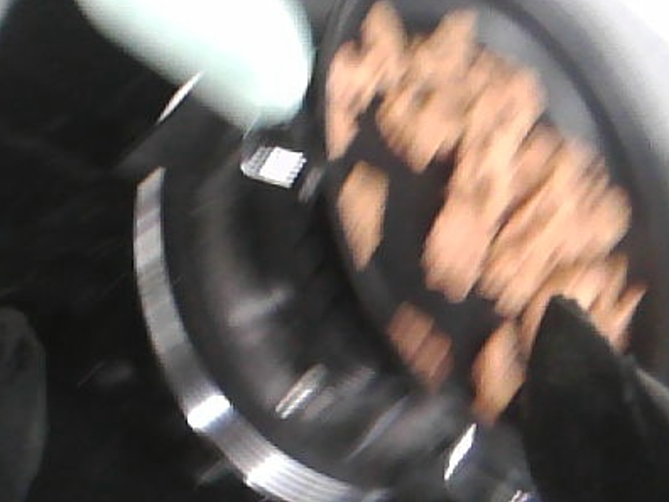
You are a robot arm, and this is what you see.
Which one is closer to the lens, the surface at 539,0 or the surface at 301,54, in this image?
The surface at 301,54
Could you tell me how far apart the surface at 443,337 and the surface at 213,232 really are?
About 8.0cm
distance camera the surface at 443,337
About 24.2cm
Let me know the depth of the surface at 338,428.
About 27.7cm
Now find how far the surface at 539,0 is from the surface at 473,76.
About 4.5cm
Tell me how far into the scene the surface at 473,76 sits, measured from the camera.
About 27.7cm
